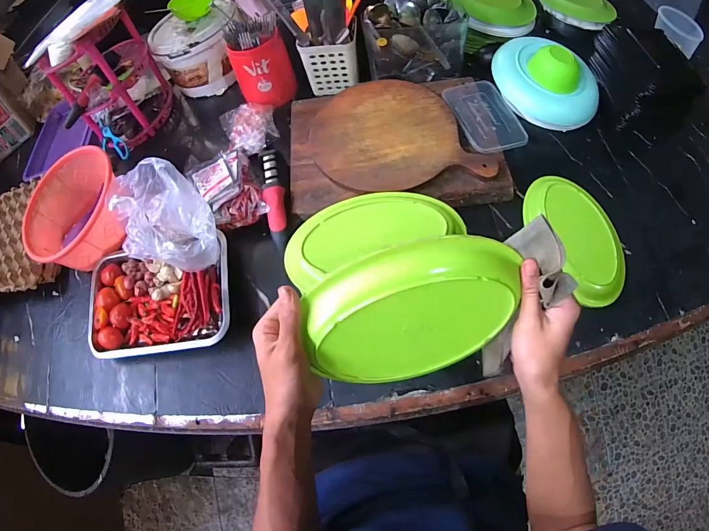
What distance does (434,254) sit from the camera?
333 mm

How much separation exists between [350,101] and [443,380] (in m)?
0.51

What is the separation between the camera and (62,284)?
66.6cm

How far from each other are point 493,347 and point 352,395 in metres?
0.23

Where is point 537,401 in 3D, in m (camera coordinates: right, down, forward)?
(0.180, 0.140, 0.341)

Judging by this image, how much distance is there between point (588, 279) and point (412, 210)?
11.91 inches

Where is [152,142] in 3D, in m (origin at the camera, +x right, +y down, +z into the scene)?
(-0.474, -0.276, 0.787)

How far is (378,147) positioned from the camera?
0.64 m

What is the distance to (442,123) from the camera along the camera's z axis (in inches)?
25.19

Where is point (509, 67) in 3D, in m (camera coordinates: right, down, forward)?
(0.309, -0.386, 0.652)

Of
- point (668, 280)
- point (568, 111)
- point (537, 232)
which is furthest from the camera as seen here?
point (568, 111)

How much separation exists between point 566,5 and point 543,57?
31.6cm

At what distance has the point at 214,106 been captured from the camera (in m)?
0.82

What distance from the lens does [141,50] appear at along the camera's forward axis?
68.1 centimetres

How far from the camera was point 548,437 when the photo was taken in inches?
13.43

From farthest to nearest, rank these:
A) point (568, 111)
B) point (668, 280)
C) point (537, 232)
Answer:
point (568, 111)
point (668, 280)
point (537, 232)

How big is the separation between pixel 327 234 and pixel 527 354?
0.29 m

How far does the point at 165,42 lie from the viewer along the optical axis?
677 mm

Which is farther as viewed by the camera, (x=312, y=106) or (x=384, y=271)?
(x=312, y=106)

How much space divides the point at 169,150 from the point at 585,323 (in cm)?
89.0

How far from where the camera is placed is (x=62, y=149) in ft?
2.74

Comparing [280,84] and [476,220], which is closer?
[476,220]

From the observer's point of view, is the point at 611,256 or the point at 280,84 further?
the point at 280,84
